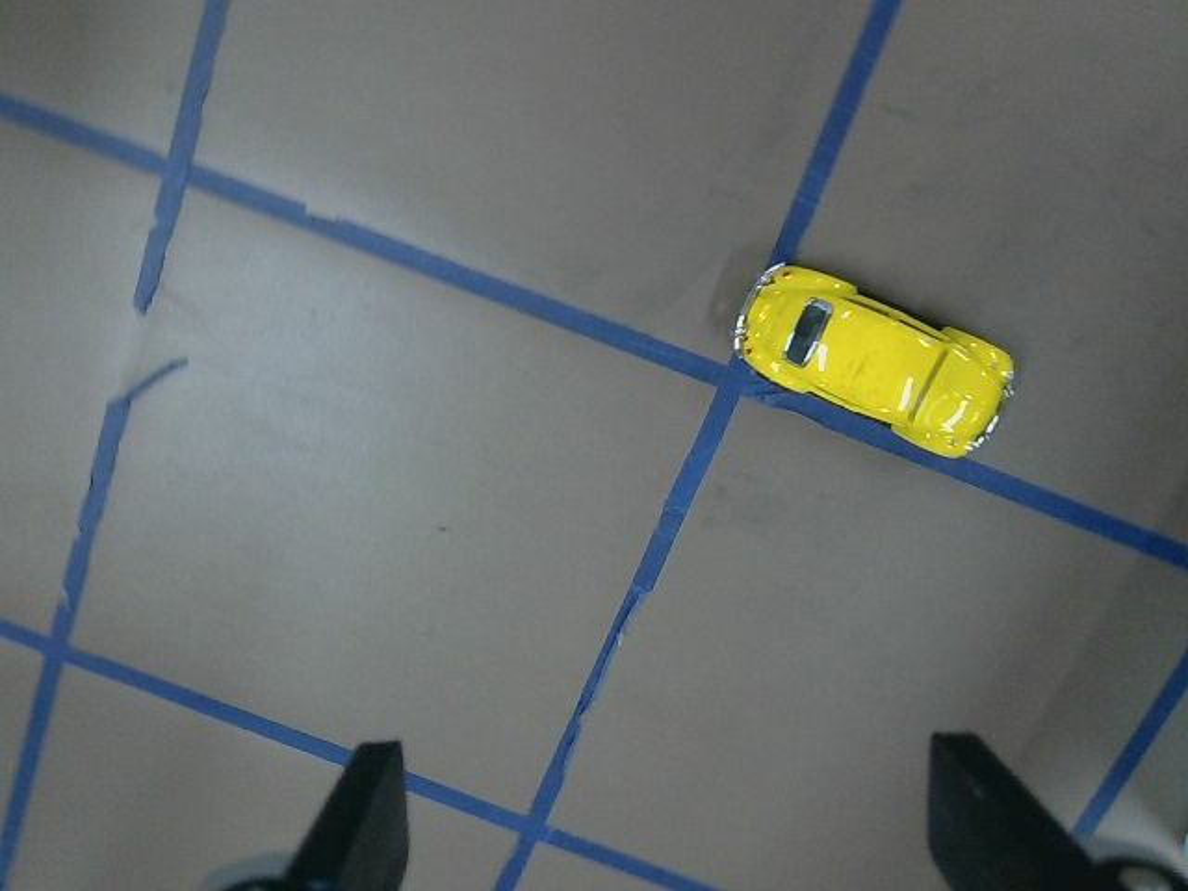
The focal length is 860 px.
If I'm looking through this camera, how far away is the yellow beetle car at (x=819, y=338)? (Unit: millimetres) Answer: 329 millimetres
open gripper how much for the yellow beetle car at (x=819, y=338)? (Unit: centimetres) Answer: 4.1 centimetres
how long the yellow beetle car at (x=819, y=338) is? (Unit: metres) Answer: 0.106 metres
